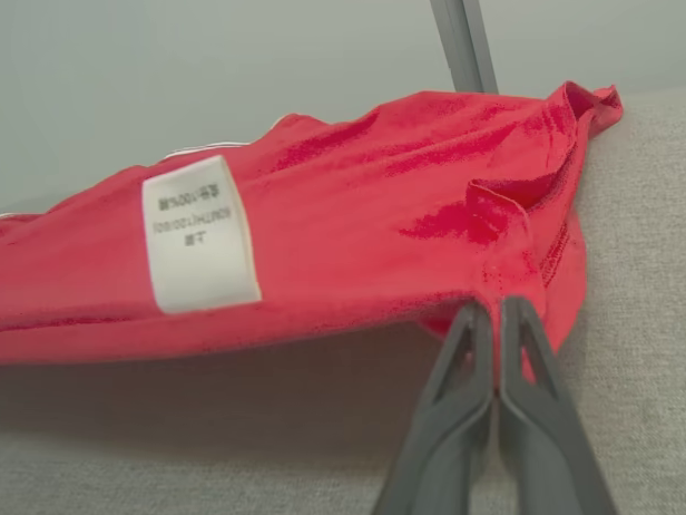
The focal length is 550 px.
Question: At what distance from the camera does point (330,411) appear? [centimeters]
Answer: 20.3 centimeters

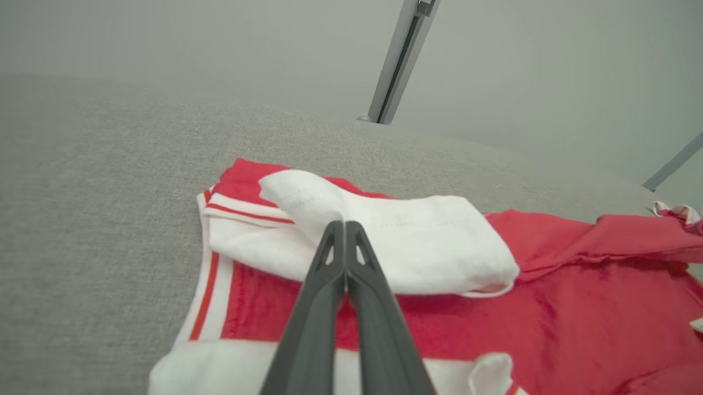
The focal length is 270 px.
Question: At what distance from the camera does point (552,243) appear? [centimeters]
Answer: 18.3 centimeters

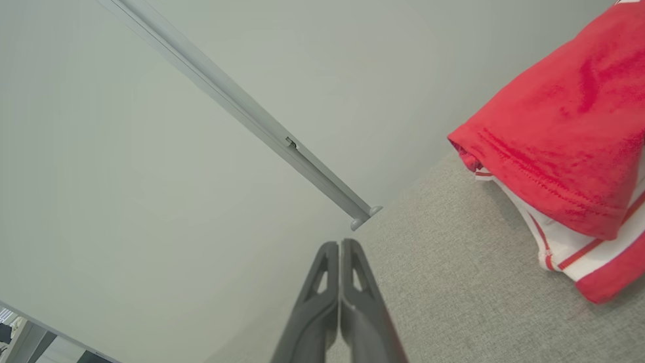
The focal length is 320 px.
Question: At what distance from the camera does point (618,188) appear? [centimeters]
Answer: 15.0 centimeters

